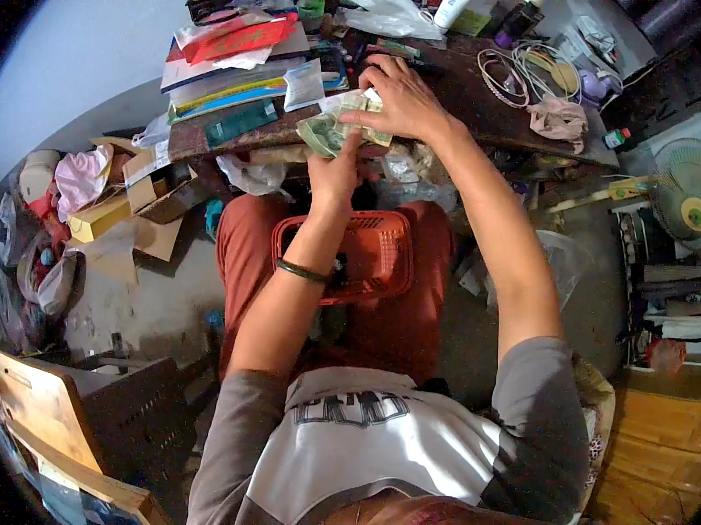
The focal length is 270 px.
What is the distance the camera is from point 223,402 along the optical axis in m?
0.245

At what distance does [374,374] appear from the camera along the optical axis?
1.419ft

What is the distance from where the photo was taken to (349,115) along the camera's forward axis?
1.012ft

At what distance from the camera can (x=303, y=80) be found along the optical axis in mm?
286

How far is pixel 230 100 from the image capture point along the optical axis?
0.291 m

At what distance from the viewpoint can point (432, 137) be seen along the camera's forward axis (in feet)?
0.913

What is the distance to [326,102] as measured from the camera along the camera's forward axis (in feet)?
1.048

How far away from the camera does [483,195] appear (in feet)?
0.887

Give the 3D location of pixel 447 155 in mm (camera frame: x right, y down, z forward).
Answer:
(110, -123, 278)

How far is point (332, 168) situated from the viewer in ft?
0.947

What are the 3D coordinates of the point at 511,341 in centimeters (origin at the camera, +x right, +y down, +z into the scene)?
(16.8, 8.5, 24.0)

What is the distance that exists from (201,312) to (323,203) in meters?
0.795

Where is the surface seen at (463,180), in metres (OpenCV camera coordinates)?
(0.128, -0.094, 0.279)

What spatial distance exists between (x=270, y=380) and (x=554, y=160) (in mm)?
822
